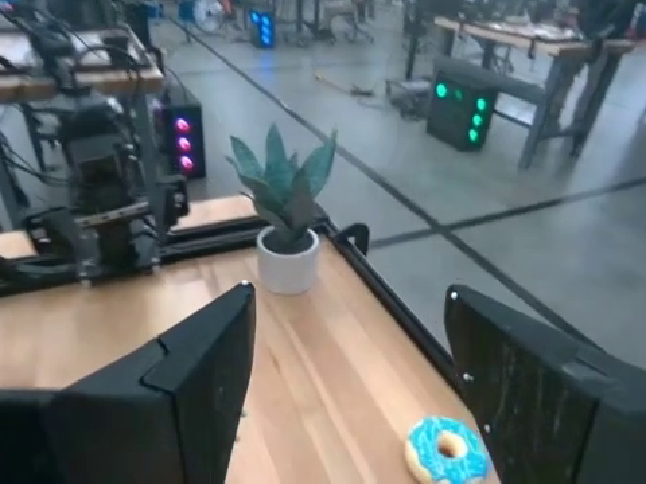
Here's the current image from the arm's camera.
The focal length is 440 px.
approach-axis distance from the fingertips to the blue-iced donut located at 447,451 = 26 cm
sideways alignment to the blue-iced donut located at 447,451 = 14 cm right
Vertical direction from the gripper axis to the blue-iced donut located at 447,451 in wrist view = down
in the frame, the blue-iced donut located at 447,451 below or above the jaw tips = below
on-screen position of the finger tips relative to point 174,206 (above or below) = below
